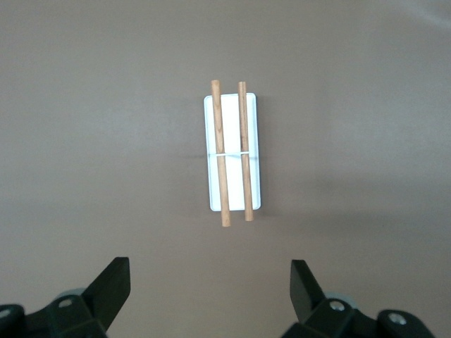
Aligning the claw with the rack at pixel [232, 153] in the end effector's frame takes 0.019 metres right and 0.067 metres up.
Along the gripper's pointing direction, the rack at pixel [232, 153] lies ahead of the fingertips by 0.330 metres.
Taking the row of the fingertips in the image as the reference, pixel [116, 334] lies below it.
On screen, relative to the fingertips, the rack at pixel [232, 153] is higher.
